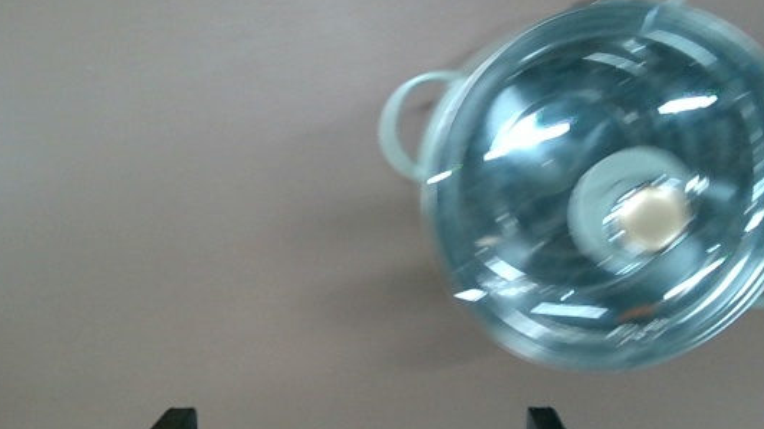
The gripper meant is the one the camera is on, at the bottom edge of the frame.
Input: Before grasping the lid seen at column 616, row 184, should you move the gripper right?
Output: Yep
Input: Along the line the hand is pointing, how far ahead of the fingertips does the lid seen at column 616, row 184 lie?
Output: 16.4 centimeters
